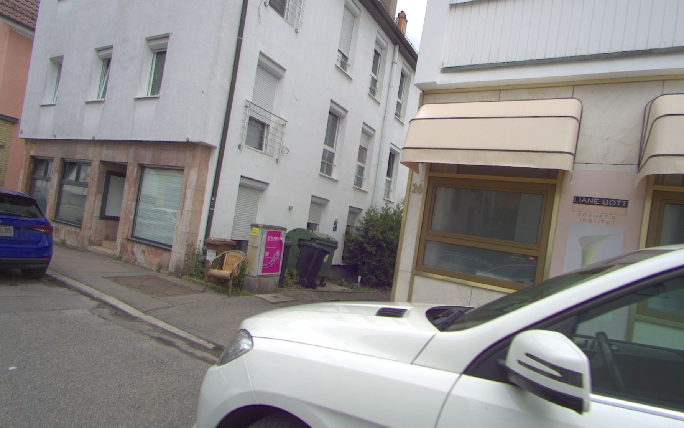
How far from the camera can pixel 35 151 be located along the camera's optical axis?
12.3m

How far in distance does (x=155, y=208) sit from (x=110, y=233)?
2.56 meters

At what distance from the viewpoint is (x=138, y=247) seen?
892cm

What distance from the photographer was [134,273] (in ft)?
26.1

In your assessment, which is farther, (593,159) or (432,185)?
(432,185)

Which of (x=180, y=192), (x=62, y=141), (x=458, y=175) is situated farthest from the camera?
(x=62, y=141)

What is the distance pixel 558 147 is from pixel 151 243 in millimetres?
8377

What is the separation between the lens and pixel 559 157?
12.3 ft

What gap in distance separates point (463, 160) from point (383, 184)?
11.1 metres

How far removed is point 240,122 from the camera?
28.9ft

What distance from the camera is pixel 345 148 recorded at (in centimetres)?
1268

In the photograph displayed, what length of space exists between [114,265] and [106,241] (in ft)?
7.68

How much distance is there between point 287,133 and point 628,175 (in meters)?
7.82

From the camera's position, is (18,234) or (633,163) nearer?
(633,163)

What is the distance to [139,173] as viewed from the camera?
30.6 feet

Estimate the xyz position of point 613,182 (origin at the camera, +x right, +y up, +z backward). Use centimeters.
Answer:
(303, 33, -417)

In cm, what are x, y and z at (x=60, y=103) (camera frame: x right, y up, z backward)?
(-830, 313, -1148)

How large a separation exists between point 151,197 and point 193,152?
1.85 meters

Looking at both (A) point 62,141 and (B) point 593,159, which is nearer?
(B) point 593,159

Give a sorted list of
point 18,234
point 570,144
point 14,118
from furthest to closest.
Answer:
1. point 14,118
2. point 18,234
3. point 570,144

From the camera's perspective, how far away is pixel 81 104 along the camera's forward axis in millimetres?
10781

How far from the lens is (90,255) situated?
9.55 metres

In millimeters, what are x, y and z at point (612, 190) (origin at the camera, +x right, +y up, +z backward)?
(3023, 256, -4179)
